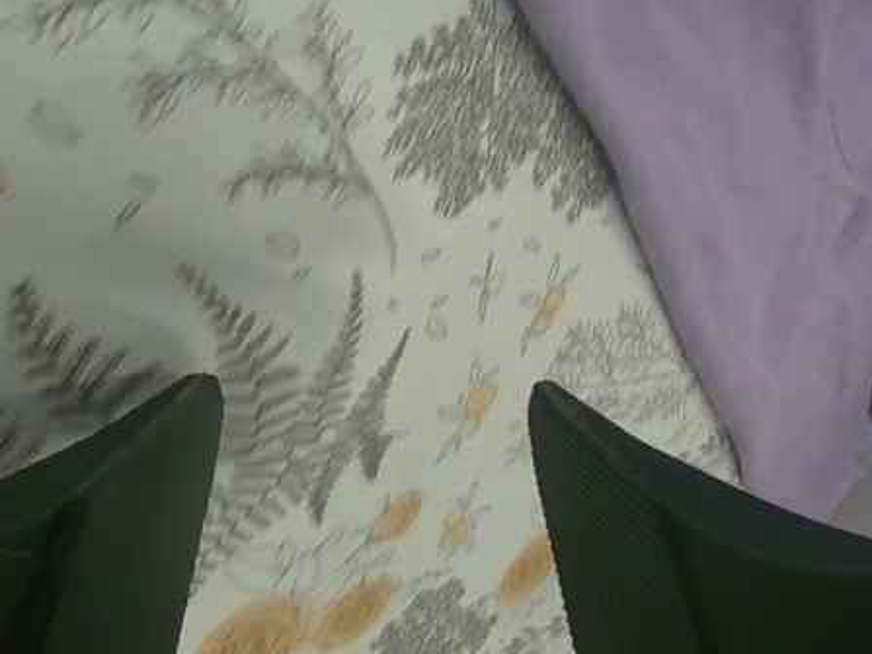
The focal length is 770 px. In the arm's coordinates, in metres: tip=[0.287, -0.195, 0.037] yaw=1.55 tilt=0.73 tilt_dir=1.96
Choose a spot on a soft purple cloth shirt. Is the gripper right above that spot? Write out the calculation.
Soft purple cloth shirt: at (769, 6)
Where the gripper would land: (291, 331)
Error right in the image ~ 0.154 m
Error up in the image ~ 0.047 m
Image right, in the arm's axes = (cos(yaw), sin(yaw)) = (cos(1.55), sin(1.55)) = (0.021, 1.000)
Image up, in the arm's axes = (-sin(yaw), cos(yaw)) = (-1.000, 0.021)
Move = error right * image right + error up * image up = 0.154 * (0.021, 1.000) + 0.047 * (-1.000, 0.021) = (-0.044, 0.155) m
Target = tip + move = (0.287, -0.195) + (-0.044, 0.155) = (0.243, -0.040) m
Distance to move = sqrt((-0.044)**2 + 0.155**2) = 0.161 m
Lined up (within 0.02 m)? 0.161 >= 0.02, so no
